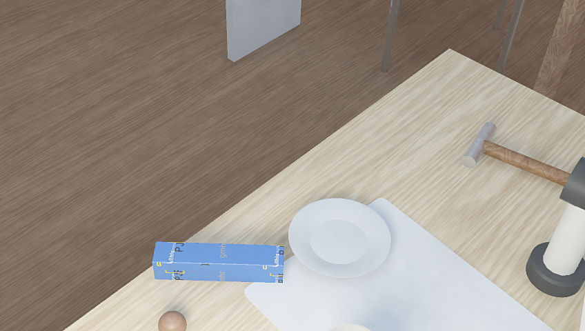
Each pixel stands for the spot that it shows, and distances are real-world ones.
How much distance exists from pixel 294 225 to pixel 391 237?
0.518ft

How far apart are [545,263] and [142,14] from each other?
1.98 m

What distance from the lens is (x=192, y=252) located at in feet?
3.41

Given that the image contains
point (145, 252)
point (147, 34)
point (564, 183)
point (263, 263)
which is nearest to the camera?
point (263, 263)

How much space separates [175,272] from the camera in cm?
104.2

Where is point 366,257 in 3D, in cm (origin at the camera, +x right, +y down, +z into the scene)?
(11.5, 14.3, 108.9)

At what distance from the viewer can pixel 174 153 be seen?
6.931 feet

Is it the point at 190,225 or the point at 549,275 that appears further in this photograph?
the point at 190,225

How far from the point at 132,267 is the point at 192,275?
0.81 metres

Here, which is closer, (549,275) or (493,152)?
(549,275)

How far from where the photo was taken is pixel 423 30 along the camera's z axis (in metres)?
2.64

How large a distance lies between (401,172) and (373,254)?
0.21m

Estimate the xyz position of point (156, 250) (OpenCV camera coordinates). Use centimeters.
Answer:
(-20.2, 12.6, 103.9)

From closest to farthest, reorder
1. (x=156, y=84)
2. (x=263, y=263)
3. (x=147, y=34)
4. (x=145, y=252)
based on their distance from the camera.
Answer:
(x=263, y=263) < (x=145, y=252) < (x=156, y=84) < (x=147, y=34)

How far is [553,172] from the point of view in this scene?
1222mm

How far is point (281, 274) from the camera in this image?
1.04m

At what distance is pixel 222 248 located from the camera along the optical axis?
41.19 inches

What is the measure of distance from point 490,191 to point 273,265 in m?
0.43

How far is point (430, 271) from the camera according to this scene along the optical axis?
1.08 meters

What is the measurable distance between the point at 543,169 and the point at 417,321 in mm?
399

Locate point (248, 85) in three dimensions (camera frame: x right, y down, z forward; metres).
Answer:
(-0.148, -0.271, 2.362)

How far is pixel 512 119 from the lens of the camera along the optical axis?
4.449 ft
